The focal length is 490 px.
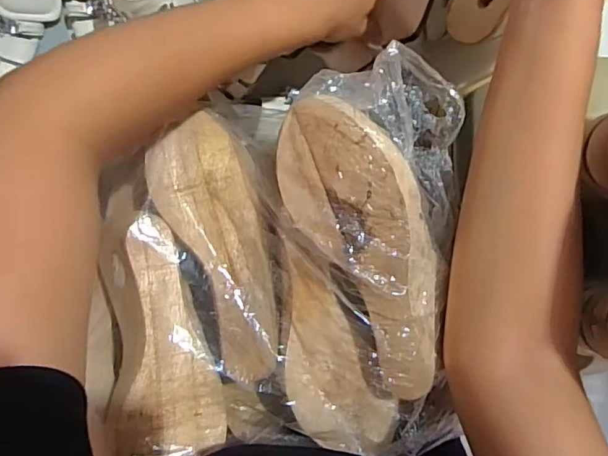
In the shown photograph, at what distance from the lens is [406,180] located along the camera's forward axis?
0.973 ft

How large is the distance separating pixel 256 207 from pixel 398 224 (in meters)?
0.107

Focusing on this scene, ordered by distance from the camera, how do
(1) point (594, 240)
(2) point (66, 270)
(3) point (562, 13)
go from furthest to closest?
1. (1) point (594, 240)
2. (3) point (562, 13)
3. (2) point (66, 270)

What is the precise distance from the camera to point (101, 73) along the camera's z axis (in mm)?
270

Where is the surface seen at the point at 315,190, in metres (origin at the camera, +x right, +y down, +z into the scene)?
(0.007, -0.023, 0.310)

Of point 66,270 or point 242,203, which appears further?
point 242,203

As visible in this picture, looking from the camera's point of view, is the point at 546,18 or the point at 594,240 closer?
the point at 546,18

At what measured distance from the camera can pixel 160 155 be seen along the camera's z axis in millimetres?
355

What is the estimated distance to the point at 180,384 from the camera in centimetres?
32.6

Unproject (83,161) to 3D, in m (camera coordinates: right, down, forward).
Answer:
(-0.115, -0.034, 0.255)

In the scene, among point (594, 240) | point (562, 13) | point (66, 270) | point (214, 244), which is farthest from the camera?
point (594, 240)

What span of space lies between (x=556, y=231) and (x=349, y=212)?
0.119 meters

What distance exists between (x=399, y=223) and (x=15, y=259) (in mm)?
201

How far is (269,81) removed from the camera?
0.482 metres

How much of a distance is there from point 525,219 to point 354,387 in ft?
0.551

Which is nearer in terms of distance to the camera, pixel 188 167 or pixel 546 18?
pixel 546 18

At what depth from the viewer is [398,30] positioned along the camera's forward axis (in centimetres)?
45.6

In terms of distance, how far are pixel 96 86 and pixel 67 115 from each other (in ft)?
0.081

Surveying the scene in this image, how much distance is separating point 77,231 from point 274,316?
0.174 meters

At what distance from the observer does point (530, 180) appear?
289 millimetres

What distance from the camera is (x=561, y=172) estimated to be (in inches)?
11.21

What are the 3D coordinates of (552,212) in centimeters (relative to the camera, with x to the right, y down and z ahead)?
(14.3, -0.9, 28.6)

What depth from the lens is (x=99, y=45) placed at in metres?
0.274
